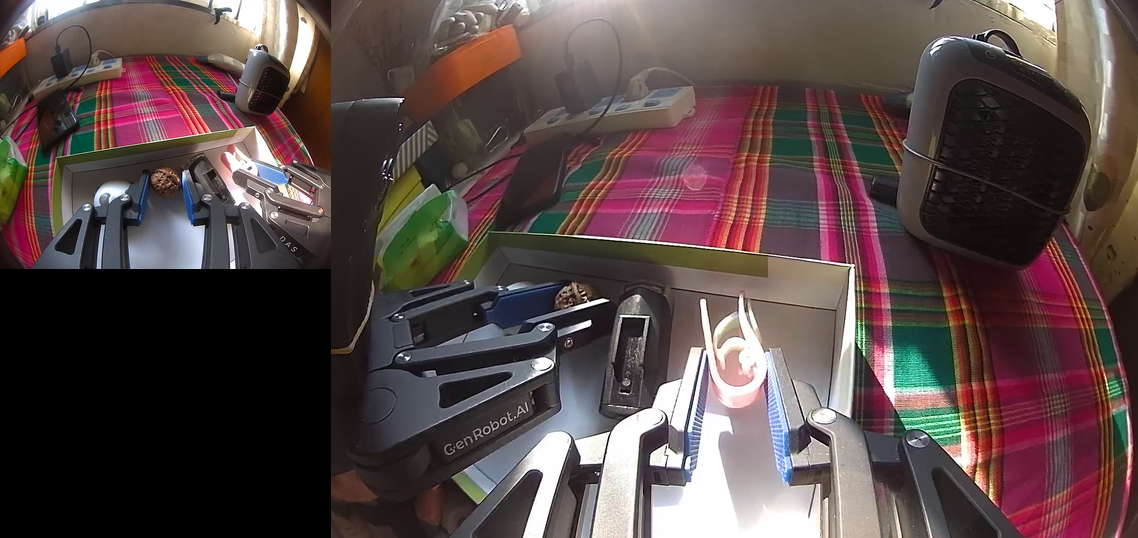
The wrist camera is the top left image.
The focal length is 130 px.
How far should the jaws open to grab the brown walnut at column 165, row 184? 26 millimeters, roughly.
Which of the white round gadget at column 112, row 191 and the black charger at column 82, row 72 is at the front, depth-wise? Looks like the white round gadget.
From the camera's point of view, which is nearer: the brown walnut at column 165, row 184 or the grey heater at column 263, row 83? I'd say the brown walnut.
